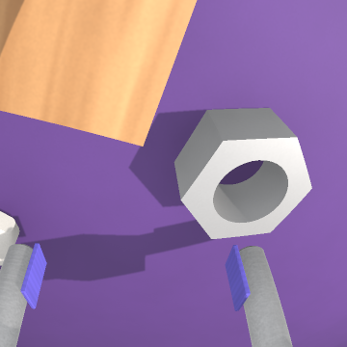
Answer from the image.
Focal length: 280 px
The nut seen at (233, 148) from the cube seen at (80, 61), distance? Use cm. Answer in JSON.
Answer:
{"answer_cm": 4.6}
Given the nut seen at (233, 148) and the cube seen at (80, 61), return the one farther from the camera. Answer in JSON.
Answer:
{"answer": "nut"}
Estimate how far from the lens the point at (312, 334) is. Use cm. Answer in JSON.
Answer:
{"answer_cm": 24.7}
